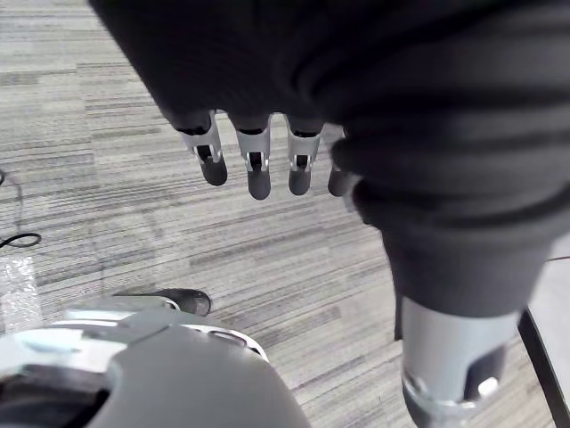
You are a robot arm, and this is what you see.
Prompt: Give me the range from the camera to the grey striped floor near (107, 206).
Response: From where the picture was taken, the grey striped floor near (107, 206) is about 21.3 in away.

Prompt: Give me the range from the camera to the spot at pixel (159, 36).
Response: From where the picture was taken, the spot at pixel (159, 36) is about 2.5 in away.

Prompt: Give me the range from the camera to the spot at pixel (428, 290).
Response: From where the picture was taken, the spot at pixel (428, 290) is about 2.9 in away.

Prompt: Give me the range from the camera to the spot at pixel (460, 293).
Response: From where the picture was taken, the spot at pixel (460, 293) is about 2.7 in away.

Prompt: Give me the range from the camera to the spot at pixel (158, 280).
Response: From where the picture was taken, the spot at pixel (158, 280) is about 21.4 in away.

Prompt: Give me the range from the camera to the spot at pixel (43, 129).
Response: From where the picture was taken, the spot at pixel (43, 129) is about 21.0 in away.

